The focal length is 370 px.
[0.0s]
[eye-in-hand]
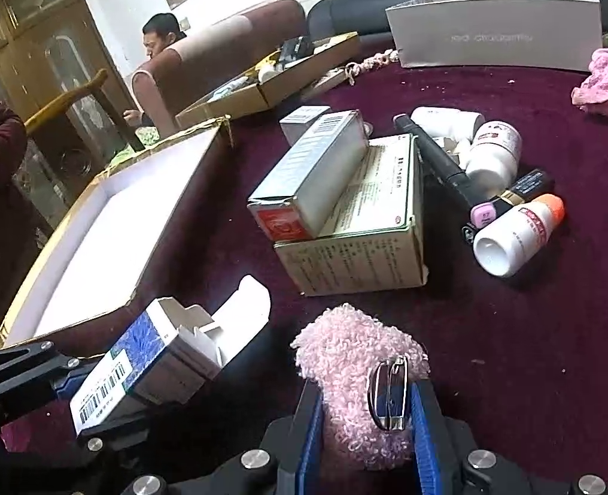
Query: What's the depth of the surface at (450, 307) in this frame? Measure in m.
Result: 0.171 m
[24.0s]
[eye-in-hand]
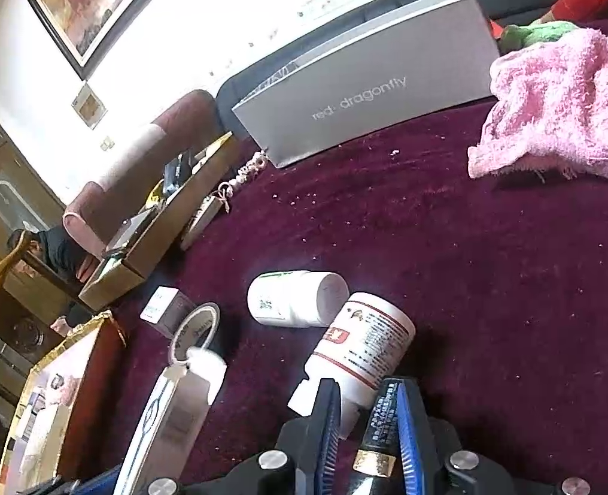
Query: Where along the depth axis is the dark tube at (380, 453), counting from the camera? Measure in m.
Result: 0.118 m
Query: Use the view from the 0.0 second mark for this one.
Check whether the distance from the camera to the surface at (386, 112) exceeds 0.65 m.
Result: No
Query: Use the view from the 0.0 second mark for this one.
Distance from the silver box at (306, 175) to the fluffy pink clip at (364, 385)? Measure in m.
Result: 0.106 m
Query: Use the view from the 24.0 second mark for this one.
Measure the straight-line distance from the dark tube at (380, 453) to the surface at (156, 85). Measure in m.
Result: 2.281 m
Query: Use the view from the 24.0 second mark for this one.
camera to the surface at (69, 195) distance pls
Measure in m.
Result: 2.975 m
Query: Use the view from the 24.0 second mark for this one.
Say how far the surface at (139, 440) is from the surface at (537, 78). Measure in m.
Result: 0.355 m
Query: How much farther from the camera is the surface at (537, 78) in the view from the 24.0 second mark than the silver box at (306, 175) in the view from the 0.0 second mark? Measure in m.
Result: 0.056 m
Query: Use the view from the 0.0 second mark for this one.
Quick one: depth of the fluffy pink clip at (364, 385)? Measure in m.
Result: 0.102 m
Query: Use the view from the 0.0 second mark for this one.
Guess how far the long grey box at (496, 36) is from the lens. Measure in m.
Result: 0.370 m
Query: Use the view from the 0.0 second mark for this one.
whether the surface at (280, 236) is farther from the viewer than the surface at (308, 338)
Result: Yes
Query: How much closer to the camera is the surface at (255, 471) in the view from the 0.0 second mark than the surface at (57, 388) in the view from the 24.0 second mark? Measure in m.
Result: 0.290 m
